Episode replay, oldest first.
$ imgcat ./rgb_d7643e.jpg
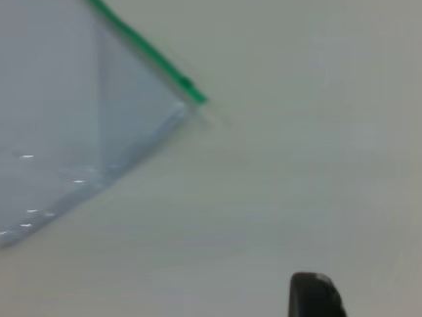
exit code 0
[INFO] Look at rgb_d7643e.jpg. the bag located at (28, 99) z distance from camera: 59.3 cm
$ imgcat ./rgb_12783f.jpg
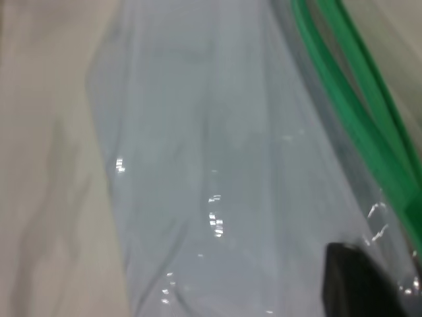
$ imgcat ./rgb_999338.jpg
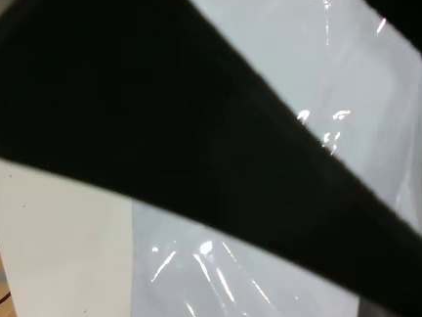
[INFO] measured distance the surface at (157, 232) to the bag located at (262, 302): 6.7 cm
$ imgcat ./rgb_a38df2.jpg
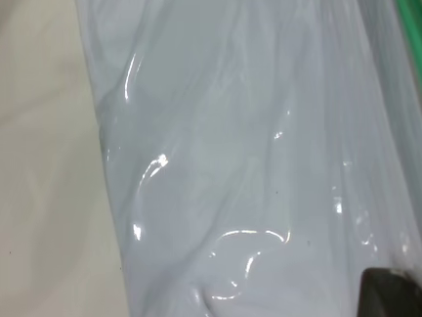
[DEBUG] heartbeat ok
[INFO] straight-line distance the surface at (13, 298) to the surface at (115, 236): 10.8 cm
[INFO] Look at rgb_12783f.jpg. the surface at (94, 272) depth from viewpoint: 35.0 cm
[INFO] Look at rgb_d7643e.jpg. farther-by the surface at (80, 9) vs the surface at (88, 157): 9.6 cm
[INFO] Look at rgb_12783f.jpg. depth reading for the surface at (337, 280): 10.7 cm
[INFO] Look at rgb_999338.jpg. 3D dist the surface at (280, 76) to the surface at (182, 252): 9.0 cm
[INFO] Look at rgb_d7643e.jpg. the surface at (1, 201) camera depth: 53.6 cm
